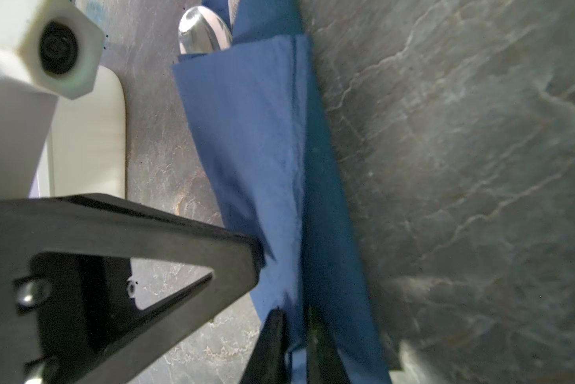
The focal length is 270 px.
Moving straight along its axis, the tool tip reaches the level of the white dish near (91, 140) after 18.5 cm.
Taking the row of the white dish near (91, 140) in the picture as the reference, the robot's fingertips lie below it.
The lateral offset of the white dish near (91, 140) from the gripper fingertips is 19.5 cm to the left.
